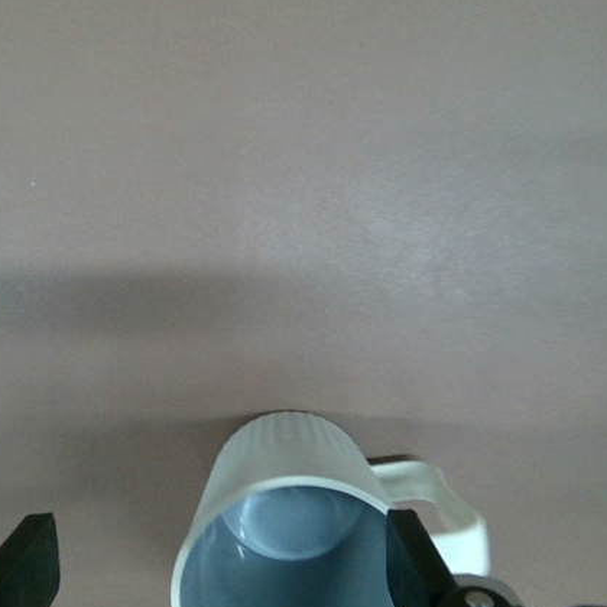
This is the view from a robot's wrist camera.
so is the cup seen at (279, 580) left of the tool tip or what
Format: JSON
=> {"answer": false}
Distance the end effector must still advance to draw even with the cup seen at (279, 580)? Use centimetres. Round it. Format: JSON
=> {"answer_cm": 8}
